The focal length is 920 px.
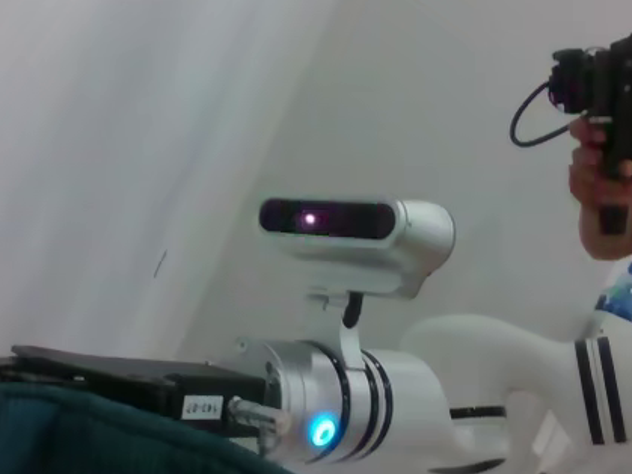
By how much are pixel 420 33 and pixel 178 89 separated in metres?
0.675

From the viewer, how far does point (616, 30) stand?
159.8 centimetres

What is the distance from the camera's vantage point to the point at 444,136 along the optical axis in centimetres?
162.5

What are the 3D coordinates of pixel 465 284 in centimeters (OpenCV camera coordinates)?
(25.8, 8.3, 160.9)

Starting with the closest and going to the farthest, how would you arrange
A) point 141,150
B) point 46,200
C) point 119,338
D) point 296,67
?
point 46,200, point 141,150, point 119,338, point 296,67

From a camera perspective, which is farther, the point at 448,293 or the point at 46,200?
the point at 448,293

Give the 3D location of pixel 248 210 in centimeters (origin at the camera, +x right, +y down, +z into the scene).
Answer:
(-12.2, -4.8, 164.4)

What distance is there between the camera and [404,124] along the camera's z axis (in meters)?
1.634

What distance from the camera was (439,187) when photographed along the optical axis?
5.317 ft

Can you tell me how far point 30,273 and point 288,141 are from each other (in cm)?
79.7

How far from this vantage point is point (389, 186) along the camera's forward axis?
162.9cm

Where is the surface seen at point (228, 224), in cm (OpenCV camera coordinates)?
(-15.3, -2.2, 159.7)

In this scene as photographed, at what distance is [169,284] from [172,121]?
0.362 metres

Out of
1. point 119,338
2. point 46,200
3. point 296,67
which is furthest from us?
point 296,67

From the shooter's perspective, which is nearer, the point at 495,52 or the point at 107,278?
the point at 107,278

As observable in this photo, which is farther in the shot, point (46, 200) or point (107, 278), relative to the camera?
point (107, 278)

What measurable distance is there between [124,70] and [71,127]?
0.096m

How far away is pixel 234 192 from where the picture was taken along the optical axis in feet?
5.068

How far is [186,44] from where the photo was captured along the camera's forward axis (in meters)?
1.052

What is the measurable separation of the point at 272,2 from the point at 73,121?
1.691 ft

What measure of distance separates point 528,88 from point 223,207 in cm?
56.6

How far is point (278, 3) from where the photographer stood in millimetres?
1334

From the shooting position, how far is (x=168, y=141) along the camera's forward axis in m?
1.135
